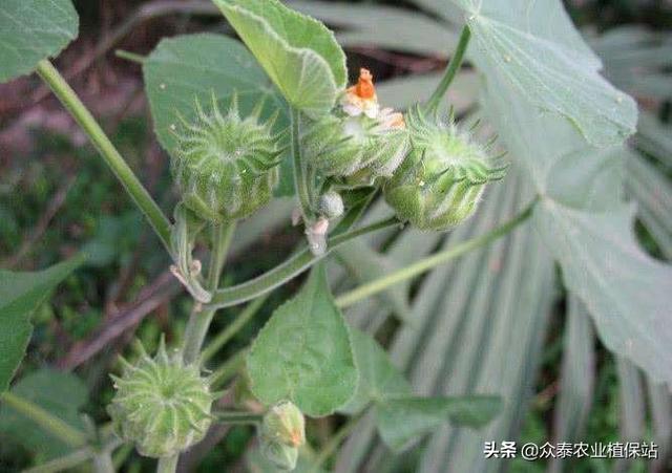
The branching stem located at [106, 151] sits 21.3 cm from the camera.
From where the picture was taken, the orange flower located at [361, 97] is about 19.3 cm away.
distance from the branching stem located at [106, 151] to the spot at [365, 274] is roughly 12.5 cm
